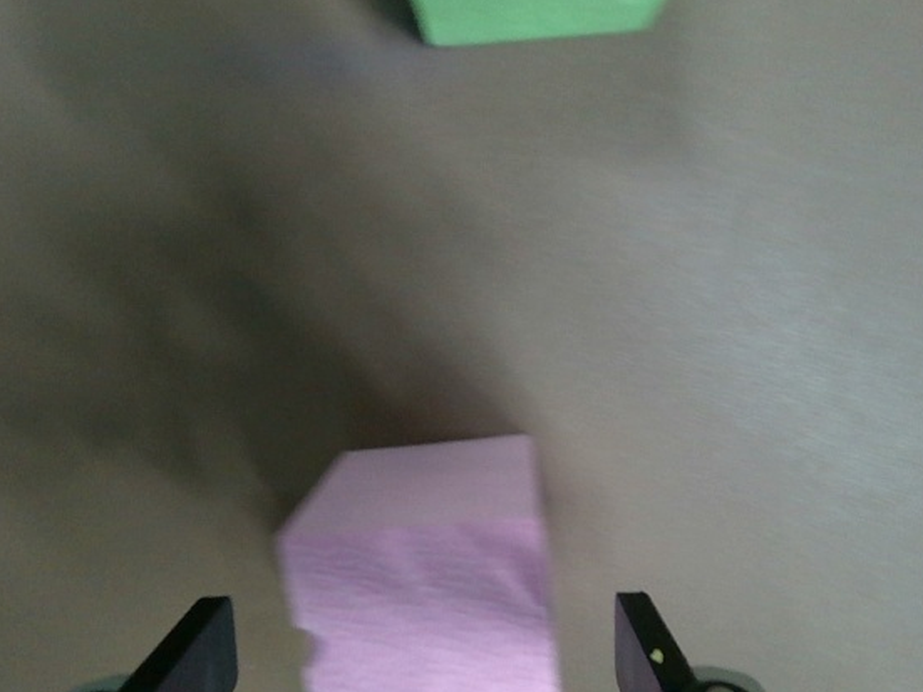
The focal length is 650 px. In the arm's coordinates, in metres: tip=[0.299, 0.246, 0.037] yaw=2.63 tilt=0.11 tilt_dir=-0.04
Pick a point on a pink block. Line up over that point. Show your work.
Pink block: pixel (416, 550)
Where the gripper would land: (427, 603)
Offset right in the picture ≈ 0.001 m
Offset up in the picture ≈ 0.025 m
Picture right, in the arm's axes = (cos(yaw), sin(yaw)) = (cos(2.63), sin(2.63)) = (-0.872, 0.490)
Picture up, in the arm's axes = (-sin(yaw), cos(yaw)) = (-0.490, -0.872)
Move = offset right * picture right + offset up * picture up = 0.001 * (-0.872, 0.490) + 0.025 * (-0.490, -0.872) = (-0.013, -0.021) m
Target = tip + move = (0.299, 0.246) + (-0.013, -0.021) = (0.286, 0.225) m
Distance to move = sqrt((-0.013)^2 + (-0.021)^2) = 0.025 m
Already lined up (within 0.02 m)? 0.025 >= 0.02, so no
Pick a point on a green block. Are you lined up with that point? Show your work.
Green block: pixel (468, 4)
Where the gripper would land: (427, 603)
Offset right in the picture ≈ 0.011 m
Offset up in the picture ≈ 0.146 m
Picture right, in the arm's axes = (cos(yaw), sin(yaw)) = (cos(2.63), sin(2.63)) = (-0.872, 0.490)
Picture up, in the arm's axes = (-sin(yaw), cos(yaw)) = (-0.490, -0.872)
Move = offset right * picture right + offset up * picture up = 0.011 * (-0.872, 0.490) + 0.146 * (-0.490, -0.872) = (-0.081, -0.122) m
Target = tip + move = (0.299, 0.246) + (-0.081, -0.122) = (0.218, 0.124) m
Distance to move = sqrt((-0.081)^2 + (-0.122)^2) = 0.146 m
Lined up (within 0.02 m)? 0.146 >= 0.02, so no
